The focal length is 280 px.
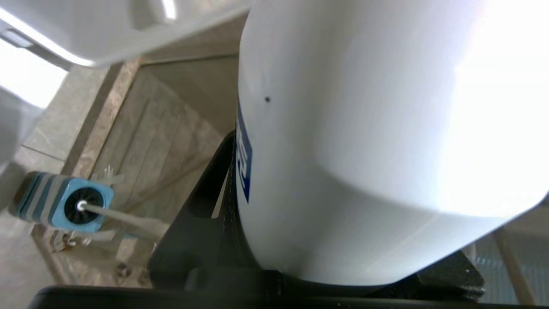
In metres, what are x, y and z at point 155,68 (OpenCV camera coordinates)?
(-0.345, -0.248, 0.796)

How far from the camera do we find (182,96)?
0.962m

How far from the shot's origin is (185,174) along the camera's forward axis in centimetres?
104.0

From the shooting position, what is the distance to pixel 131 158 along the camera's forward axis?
2.696 feet

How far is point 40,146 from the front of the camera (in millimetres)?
641

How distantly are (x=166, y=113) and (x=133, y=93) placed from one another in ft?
0.505

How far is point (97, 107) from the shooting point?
72.2cm

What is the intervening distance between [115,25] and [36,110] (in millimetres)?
147

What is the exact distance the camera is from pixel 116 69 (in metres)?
0.750

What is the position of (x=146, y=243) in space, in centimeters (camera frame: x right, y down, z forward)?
(-25.8, 18.0, 55.2)

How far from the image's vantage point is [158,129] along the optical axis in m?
0.905

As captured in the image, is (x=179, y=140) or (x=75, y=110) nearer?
(x=75, y=110)

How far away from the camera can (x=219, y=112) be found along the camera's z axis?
1.033 metres

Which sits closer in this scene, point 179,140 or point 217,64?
point 217,64

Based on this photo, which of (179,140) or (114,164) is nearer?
(114,164)

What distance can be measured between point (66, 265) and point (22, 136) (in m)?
0.534

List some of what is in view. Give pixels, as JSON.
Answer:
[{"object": "toilet brush handle", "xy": [124, 218]}]

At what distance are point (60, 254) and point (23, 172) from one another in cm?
20.9
